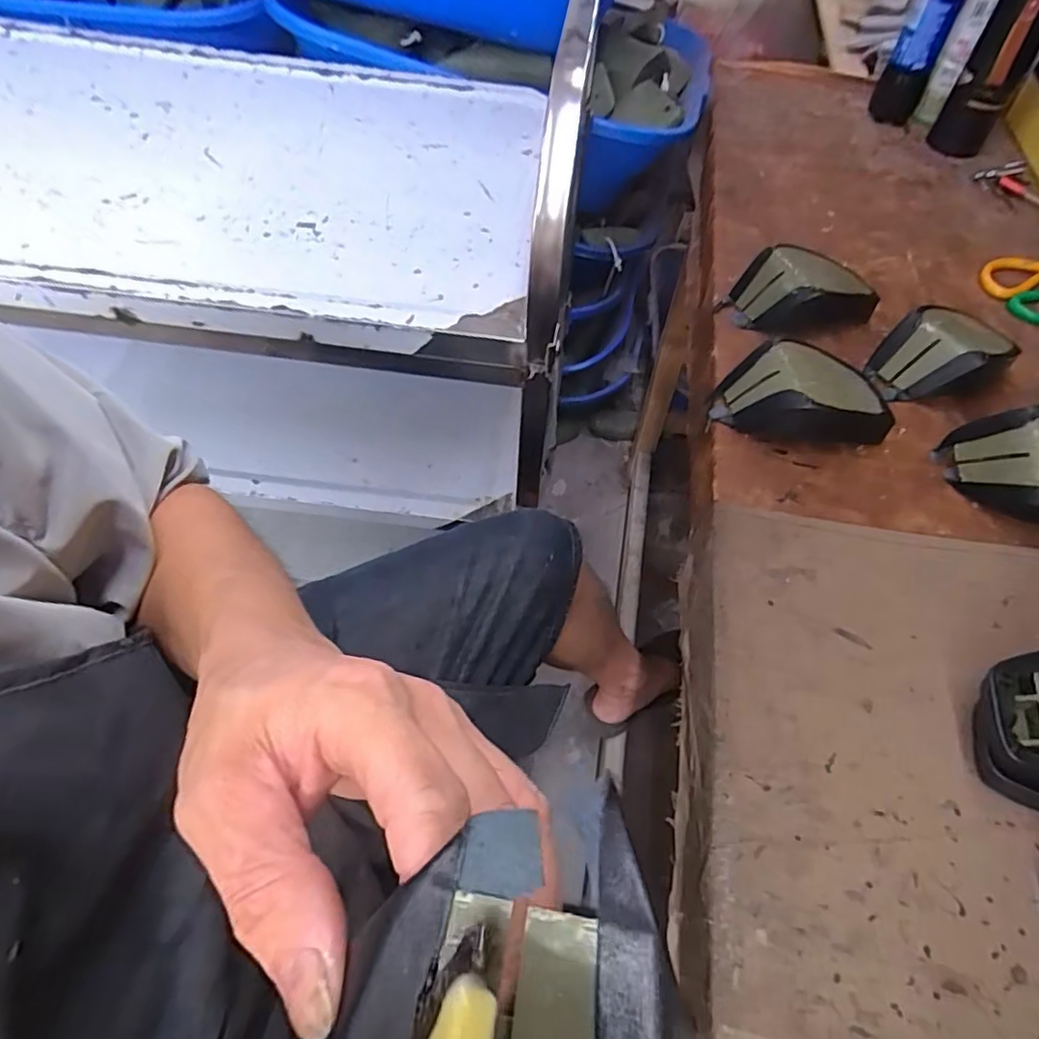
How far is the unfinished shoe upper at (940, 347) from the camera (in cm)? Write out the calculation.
Edge pixels: (872, 353), (1018, 353)
True span ≈ 12.9 cm
Apparent span = 1018 - 872 = 146 px
Focal length ≈ 620 px
Depth = focal length × true span / apparent span = 620 × 12.9 / 146 = 54.8 cm
